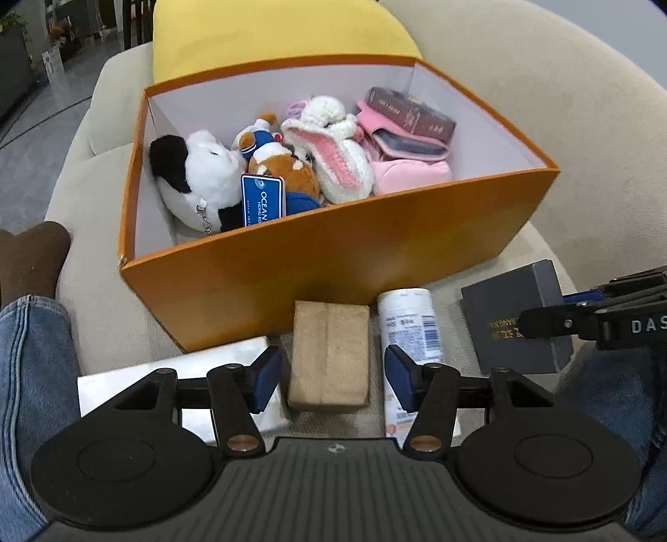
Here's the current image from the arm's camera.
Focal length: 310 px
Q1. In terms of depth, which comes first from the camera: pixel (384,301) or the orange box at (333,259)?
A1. orange box at (333,259)

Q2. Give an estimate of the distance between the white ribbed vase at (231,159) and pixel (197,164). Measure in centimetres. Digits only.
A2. White ribbed vase not visible.

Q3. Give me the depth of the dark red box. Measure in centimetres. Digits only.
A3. 26.0

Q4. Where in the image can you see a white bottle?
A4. (411,329)

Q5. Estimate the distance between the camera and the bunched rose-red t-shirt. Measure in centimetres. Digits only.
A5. Can't see any bunched rose-red t-shirt.

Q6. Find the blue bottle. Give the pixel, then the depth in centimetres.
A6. Blue bottle not found.

